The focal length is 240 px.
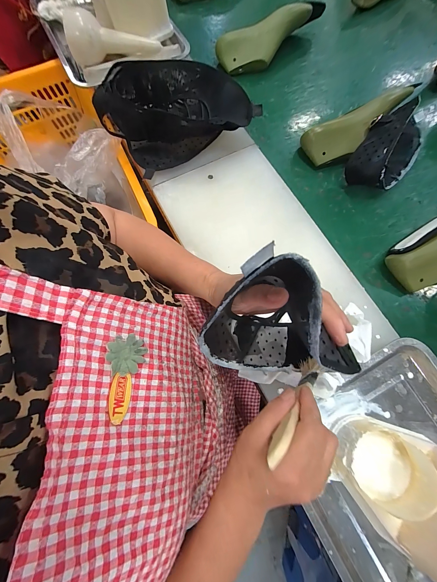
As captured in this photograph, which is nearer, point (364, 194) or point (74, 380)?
point (74, 380)

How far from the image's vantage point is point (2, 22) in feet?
2.132

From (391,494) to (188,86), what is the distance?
2.547ft

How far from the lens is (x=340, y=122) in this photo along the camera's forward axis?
1.725ft

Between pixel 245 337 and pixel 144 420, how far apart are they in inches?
5.59

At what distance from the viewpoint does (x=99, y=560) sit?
16.1 centimetres

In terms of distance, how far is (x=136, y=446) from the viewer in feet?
0.678

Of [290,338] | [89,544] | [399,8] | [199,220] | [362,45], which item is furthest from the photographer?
[399,8]

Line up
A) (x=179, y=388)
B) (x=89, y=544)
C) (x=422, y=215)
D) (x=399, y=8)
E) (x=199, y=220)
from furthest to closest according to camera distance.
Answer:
(x=399, y=8) > (x=422, y=215) > (x=199, y=220) > (x=179, y=388) > (x=89, y=544)

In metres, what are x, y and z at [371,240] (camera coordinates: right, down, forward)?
(0.328, -0.110, 0.511)

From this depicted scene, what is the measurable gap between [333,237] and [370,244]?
77 mm

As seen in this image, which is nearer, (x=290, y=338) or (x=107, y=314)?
(x=107, y=314)

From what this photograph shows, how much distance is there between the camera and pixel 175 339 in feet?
0.879

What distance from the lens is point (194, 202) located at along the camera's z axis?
0.484 meters

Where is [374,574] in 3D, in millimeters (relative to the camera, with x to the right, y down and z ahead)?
(210, 382, 331)

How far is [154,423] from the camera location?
0.223 metres

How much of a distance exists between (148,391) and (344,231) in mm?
500

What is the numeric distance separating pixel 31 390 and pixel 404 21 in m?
1.375

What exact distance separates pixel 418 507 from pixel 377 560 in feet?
0.457

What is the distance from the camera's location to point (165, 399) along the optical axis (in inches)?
9.23

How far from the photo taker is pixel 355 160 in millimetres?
507

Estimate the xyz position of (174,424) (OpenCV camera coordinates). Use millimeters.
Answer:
(-43, 129, 233)
